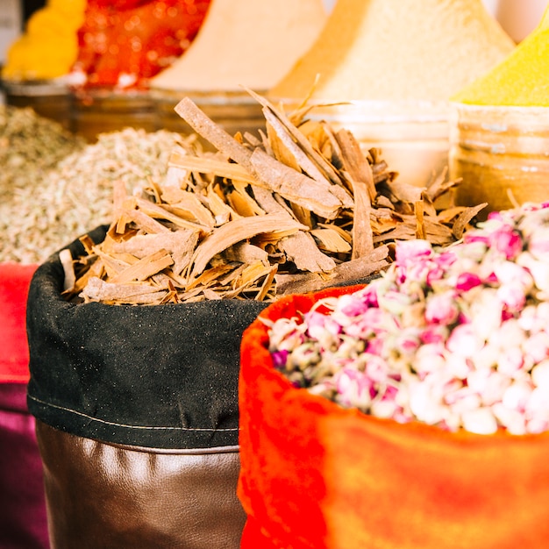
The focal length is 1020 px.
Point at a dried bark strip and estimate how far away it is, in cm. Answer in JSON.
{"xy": [237, 236], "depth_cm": 98.5}
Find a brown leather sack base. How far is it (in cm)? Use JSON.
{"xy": [138, 495], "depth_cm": 94.0}
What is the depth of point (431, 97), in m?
1.326
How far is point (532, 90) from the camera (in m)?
1.112
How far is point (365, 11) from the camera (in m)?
1.436
